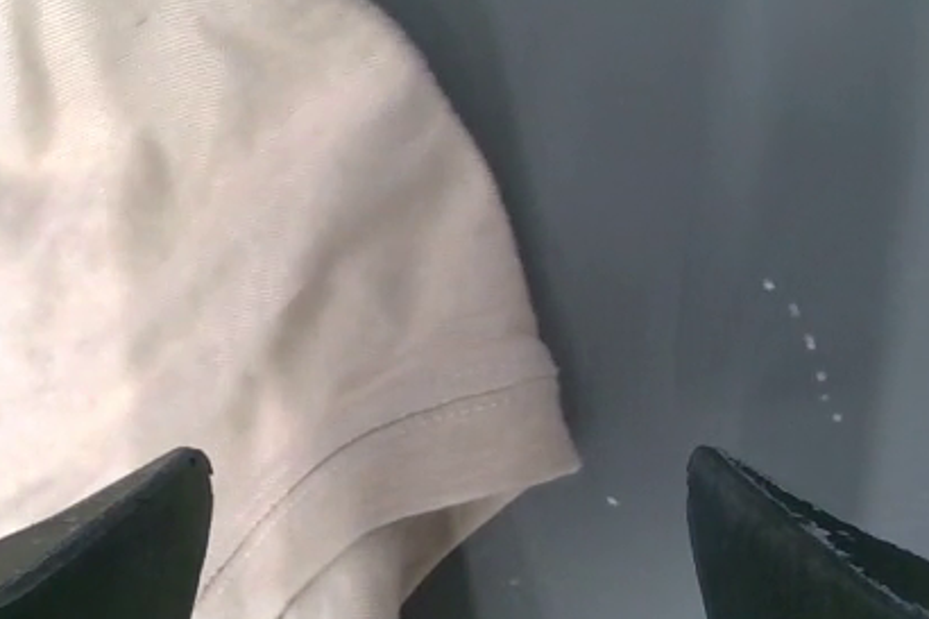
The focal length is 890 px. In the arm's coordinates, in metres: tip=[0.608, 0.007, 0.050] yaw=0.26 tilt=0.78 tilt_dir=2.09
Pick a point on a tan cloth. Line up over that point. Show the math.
Tan cloth: at (109, 191)
Where the gripper would land: (463, 452)
Error right in the picture: about -0.074 m
Error up in the picture: about 0.048 m
Picture right, in the arm's axes = (cos(yaw), sin(yaw)) = (cos(0.26), sin(0.26)) = (0.966, 0.257)
Picture up, in the arm's axes = (-sin(yaw), cos(yaw)) = (-0.257, 0.966)
Move = error right * picture right + error up * picture up = -0.074 * (0.966, 0.257) + 0.048 * (-0.257, 0.966) = (-0.084, 0.027) m
Target = tip + move = (0.608, 0.007) + (-0.084, 0.027) = (0.524, 0.034) m
Length of the move = sqrt((-0.084)^2 + 0.027^2) = 0.088 m
Already lined up (within 0.02 m)? 0.088 >= 0.02, so no
